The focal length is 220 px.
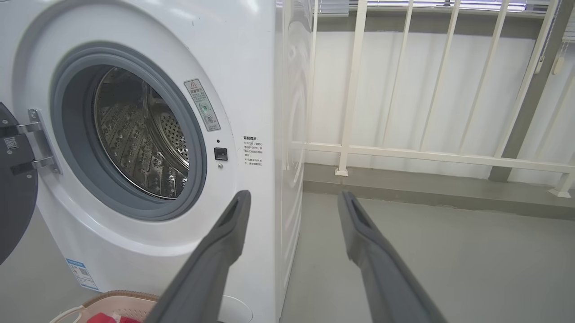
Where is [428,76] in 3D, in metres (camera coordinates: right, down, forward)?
(0.697, -0.516, 1.071)

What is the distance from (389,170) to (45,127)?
1.414m

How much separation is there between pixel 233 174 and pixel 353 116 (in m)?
0.998

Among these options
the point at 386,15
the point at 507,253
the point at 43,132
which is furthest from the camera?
the point at 386,15

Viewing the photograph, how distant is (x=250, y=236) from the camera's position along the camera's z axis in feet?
1.309

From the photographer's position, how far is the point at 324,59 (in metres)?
1.111

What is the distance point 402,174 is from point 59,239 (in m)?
1.467

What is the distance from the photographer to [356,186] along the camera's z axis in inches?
44.70

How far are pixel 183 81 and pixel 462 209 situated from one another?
51.15 inches

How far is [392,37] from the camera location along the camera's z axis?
1.032m

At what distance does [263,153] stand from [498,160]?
137.8cm

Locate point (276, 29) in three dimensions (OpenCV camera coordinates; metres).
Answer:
(-0.014, -0.186, 0.268)

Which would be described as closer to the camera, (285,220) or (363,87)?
(285,220)

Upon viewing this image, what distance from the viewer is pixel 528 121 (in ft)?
3.423

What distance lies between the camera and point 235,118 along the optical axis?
1.036 ft

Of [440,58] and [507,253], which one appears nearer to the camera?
[507,253]

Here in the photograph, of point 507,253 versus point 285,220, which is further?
point 507,253

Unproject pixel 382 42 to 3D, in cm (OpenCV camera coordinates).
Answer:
(45.9, -66.7, 104.8)

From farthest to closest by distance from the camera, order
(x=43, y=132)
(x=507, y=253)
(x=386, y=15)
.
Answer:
1. (x=386, y=15)
2. (x=507, y=253)
3. (x=43, y=132)

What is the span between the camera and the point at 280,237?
0.446m

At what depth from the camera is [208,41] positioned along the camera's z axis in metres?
0.281

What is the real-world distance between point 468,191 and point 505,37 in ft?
2.436

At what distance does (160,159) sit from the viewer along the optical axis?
72.2cm
